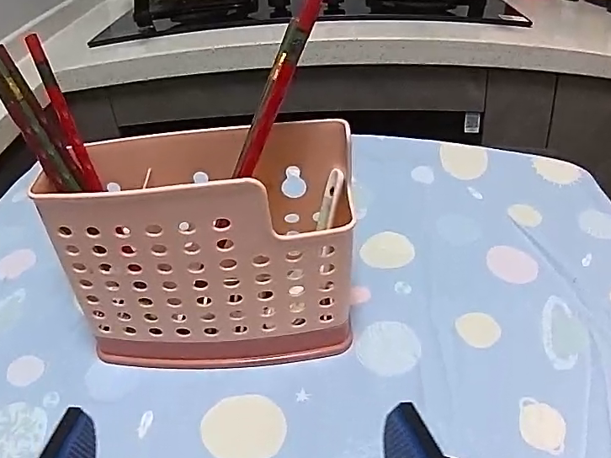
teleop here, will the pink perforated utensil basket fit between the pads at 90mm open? No.
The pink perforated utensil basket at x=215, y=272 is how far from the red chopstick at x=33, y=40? Roughly 185mm in a straight line.
